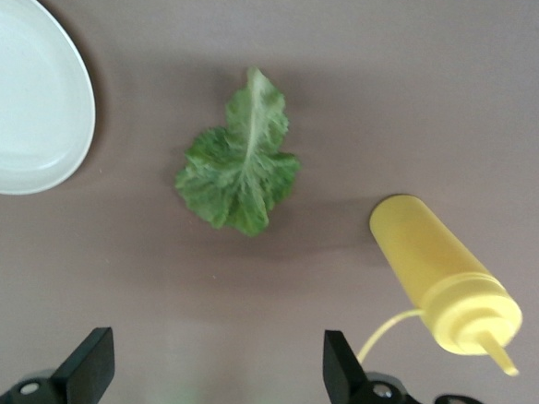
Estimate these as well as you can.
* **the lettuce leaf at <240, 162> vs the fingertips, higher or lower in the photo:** higher
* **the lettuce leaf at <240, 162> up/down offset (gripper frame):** 3 inches up
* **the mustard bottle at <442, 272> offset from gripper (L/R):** 7 inches to the right
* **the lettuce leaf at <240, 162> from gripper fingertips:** 9 inches
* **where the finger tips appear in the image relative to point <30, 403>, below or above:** above
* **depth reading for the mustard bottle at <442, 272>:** 11 inches
